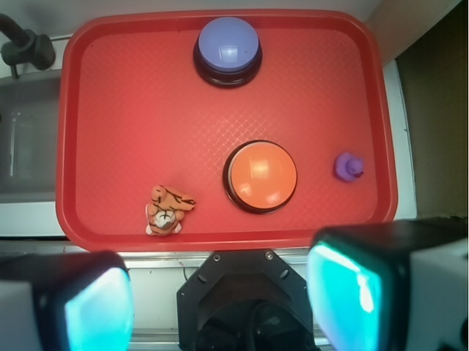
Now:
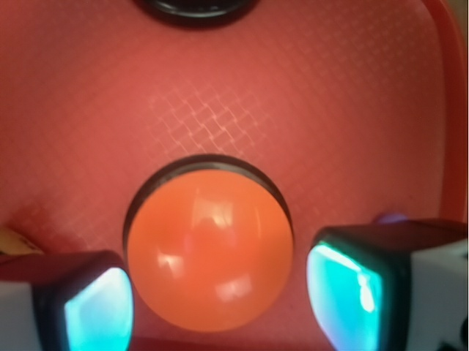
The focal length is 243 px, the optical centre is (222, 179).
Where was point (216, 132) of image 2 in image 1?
[253, 131]
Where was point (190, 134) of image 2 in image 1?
[242, 134]
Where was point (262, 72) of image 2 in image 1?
[268, 101]
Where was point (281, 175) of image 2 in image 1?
[286, 145]
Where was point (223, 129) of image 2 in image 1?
[256, 129]
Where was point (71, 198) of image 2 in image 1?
[195, 171]
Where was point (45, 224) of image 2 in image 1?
[185, 185]
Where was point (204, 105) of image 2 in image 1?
[245, 120]
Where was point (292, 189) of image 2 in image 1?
[292, 150]
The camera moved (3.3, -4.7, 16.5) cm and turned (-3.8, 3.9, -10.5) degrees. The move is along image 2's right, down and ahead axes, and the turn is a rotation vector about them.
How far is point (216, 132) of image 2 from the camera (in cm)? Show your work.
Match in image 1: (253, 131)
Lens distortion: small
Without the rotation = (253, 131) rotated by (3.8, -3.9, 10.5) degrees = (246, 120)
Shift in x = 246 − 216 = 30 px
Pixels from centre = 246 − 222 = 24 px
Depth = (focal length × move right − pixels from centre × move ahead) / shift = (243 × 3.3 − 24 × 16.5) / 30 = (801.9 − 396) / 30 = 405.9 / 30 = 13.5 cm
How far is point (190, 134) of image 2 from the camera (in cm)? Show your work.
Match in image 1: (242, 134)
Lens distortion: small
Without the rotation = (242, 134) rotated by (3.8, -3.9, 10.5) degrees = (235, 120)
Shift in x = 235 − 190 = 45 px
Pixels from centre = 235 − 222 = 13 px
Depth = (focal length × move right − pixels from centre × move ahead) / shift = (243 × 3.3 − 13 × 16.5) / 45 = (801.9 − 214.5) / 45 = 587.4 / 45 = 13.1 cm
